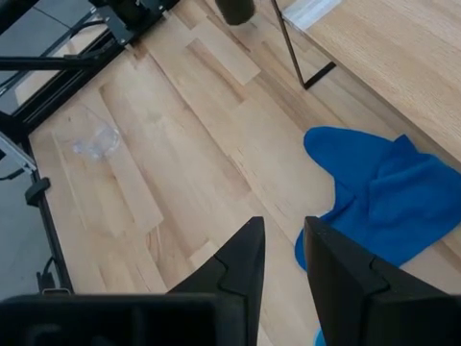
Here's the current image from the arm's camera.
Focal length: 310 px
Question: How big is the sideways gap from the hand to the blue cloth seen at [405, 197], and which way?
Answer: It's 15.8 centimetres right.

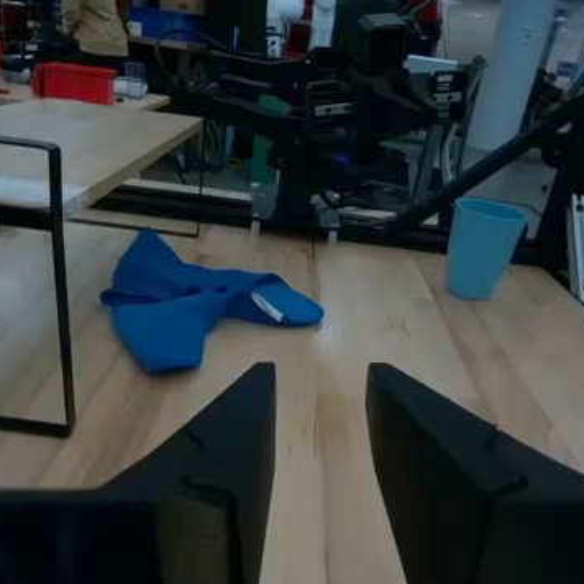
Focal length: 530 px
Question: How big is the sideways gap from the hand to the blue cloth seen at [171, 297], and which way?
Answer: It's 11.5 centimetres left.

